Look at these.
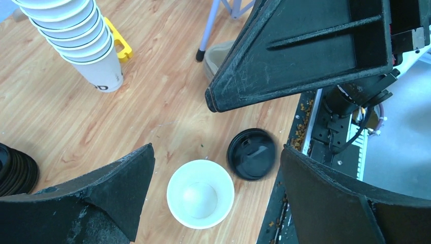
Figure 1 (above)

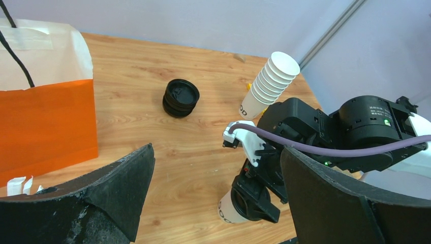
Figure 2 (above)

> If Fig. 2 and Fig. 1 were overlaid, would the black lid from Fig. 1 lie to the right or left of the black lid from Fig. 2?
right
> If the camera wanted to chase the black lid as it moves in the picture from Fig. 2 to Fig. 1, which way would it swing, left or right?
right
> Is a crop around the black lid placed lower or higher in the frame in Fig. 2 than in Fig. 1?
higher
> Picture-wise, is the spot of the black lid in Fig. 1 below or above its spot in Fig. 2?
below
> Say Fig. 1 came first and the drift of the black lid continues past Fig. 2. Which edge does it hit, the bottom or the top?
the top
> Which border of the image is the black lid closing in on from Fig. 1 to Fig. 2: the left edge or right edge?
left edge
